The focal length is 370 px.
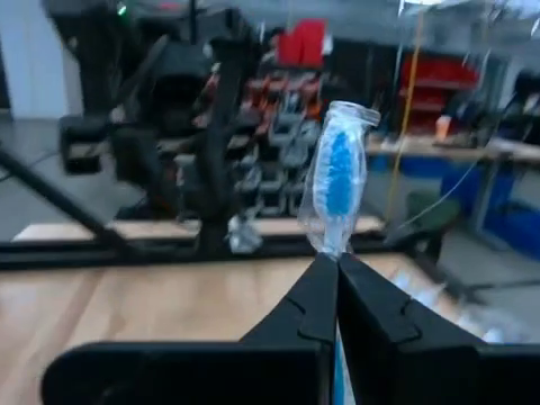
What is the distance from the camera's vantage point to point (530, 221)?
2.718m

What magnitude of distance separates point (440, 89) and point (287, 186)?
316.8cm

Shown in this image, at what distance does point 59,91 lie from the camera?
4.778 m

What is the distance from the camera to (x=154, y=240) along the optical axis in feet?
2.160

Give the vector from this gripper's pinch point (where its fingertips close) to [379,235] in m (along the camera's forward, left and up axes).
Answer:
(0.625, -0.207, -0.049)

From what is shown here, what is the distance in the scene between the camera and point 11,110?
473.9 centimetres

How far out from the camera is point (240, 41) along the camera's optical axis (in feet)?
1.959

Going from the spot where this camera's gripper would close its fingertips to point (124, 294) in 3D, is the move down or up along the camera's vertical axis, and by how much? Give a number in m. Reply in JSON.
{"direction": "down", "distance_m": 0.114}

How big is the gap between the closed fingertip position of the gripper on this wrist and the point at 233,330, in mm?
402

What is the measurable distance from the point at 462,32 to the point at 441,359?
5577mm

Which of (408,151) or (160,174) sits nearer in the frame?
(160,174)

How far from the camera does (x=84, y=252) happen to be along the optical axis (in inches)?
24.40

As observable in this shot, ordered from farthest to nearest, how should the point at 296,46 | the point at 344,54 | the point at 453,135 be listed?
the point at 344,54 > the point at 453,135 > the point at 296,46

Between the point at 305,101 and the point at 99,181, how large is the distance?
221.3cm

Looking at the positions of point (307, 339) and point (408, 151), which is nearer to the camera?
point (307, 339)

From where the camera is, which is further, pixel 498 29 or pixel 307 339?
pixel 498 29

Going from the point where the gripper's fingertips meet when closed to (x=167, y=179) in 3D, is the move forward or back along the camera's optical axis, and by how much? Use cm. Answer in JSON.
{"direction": "forward", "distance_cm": 20.5}

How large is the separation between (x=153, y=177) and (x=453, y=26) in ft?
17.625

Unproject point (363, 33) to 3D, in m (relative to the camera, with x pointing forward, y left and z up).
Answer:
(4.556, -1.204, 2.164)

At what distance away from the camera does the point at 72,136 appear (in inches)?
12.08

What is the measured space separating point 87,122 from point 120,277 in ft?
1.131

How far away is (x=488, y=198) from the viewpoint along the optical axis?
9.233 ft

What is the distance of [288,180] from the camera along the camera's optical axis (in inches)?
89.14

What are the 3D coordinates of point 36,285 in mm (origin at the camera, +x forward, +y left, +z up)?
(555, 339, -121)

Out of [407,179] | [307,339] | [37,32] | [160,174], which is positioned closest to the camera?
[307,339]

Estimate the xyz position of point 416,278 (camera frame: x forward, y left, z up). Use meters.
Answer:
(0.612, -0.255, -0.132)

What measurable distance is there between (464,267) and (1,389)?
2.539 m
